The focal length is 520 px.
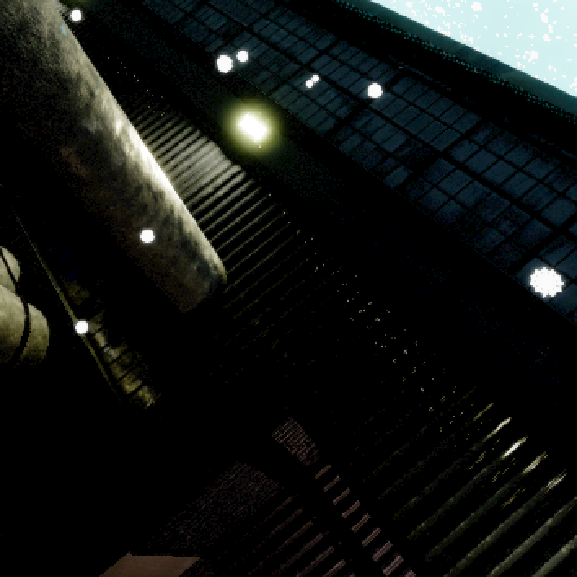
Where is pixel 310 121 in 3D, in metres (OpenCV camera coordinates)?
(0.25, -2.21, 6.74)

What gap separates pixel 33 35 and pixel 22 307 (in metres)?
3.50

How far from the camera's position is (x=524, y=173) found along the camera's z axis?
19.1 ft

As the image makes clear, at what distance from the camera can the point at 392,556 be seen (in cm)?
625

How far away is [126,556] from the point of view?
484 cm

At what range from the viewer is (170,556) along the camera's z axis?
5727mm

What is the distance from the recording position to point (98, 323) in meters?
6.06

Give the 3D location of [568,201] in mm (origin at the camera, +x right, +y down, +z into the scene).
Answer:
(2726, -911, 5587)

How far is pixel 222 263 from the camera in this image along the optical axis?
5905 mm

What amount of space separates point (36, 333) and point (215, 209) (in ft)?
8.21

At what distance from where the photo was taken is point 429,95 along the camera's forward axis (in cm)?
652

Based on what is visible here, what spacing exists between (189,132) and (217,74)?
3.67 ft

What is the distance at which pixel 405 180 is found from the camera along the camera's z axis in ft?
19.9

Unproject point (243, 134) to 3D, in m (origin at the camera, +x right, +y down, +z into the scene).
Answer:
(-0.61, -2.03, 6.62)

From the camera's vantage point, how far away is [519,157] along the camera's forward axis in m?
5.91

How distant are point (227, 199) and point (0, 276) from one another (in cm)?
288

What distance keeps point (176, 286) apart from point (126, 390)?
1511mm

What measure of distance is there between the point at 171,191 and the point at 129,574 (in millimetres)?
3789
